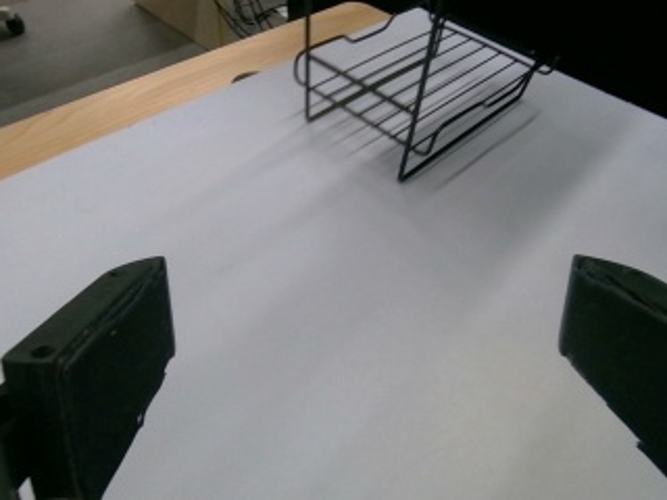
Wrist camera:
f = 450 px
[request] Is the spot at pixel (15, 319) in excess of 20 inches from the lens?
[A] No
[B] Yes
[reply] A
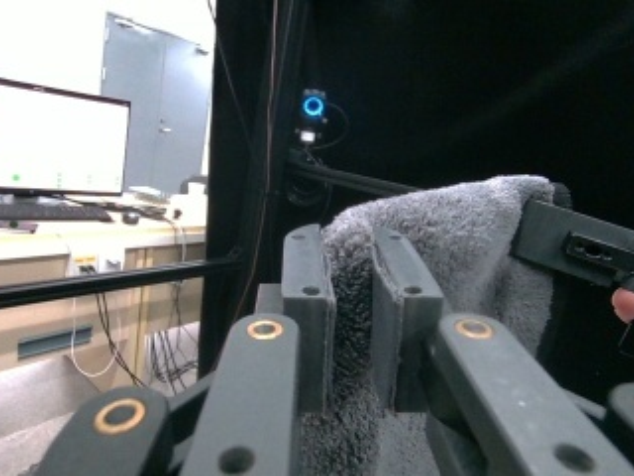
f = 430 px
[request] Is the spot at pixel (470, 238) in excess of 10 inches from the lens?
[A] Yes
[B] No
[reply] B
